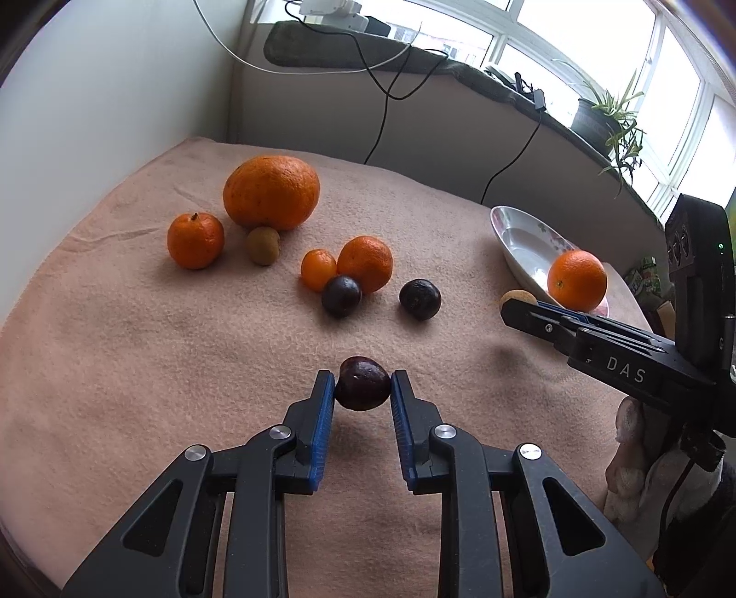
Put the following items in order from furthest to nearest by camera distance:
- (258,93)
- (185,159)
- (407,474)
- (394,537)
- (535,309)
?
(258,93) > (185,159) > (535,309) > (394,537) > (407,474)

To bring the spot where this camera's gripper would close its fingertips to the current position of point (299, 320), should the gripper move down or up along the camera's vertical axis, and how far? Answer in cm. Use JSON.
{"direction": "up", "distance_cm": 2.7}

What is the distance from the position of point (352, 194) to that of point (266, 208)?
121 mm

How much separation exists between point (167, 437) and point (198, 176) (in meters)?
0.248

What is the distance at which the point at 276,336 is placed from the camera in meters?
0.146

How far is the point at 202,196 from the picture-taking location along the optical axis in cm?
21.2

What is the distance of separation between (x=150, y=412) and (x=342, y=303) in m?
0.119

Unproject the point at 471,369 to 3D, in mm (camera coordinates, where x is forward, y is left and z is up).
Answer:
(165, -68, -40)

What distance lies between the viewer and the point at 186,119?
0.262 metres

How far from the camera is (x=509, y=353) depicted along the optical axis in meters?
0.184

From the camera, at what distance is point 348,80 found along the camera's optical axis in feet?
1.123

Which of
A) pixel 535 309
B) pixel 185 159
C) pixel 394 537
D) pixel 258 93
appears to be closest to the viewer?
pixel 394 537

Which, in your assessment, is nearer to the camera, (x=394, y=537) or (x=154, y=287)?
(x=394, y=537)

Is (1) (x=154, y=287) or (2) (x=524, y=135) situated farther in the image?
(2) (x=524, y=135)

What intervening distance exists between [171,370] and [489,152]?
54.6 centimetres

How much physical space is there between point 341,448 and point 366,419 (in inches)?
0.79

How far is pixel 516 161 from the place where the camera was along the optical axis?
1.412ft

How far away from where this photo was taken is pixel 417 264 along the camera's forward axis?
0.734 ft

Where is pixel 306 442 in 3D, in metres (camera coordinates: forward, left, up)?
(0.073, 0.016, -0.039)

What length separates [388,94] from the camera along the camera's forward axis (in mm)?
350

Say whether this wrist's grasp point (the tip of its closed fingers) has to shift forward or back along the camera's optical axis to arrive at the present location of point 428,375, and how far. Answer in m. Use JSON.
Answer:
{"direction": "forward", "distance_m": 0.024}

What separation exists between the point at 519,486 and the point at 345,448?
3.17 inches

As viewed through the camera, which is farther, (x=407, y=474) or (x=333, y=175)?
(x=333, y=175)

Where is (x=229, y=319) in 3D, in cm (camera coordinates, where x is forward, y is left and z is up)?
(14.5, 7.4, -0.7)

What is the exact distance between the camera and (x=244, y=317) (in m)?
0.149

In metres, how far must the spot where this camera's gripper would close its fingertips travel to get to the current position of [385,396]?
0.019

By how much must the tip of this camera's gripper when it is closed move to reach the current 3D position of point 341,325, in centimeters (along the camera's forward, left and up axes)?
(3.3, 1.2, 2.3)
